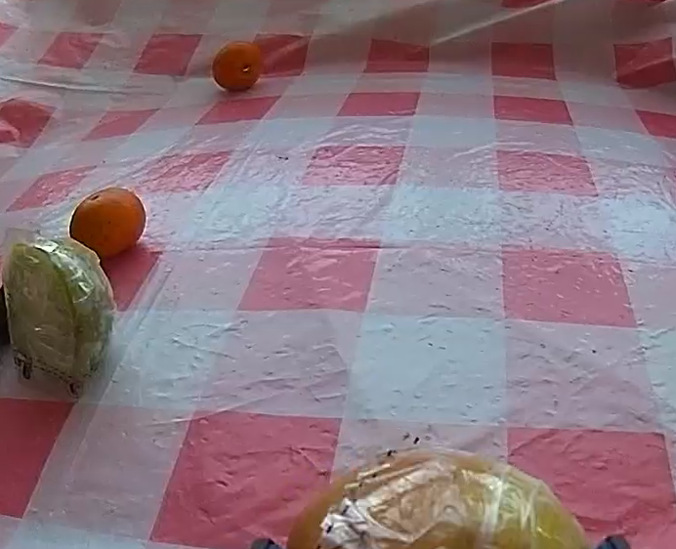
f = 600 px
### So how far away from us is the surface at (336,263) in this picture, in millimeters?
about 279 millimetres

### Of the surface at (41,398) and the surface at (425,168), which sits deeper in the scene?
the surface at (425,168)

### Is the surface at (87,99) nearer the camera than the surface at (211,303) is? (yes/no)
no

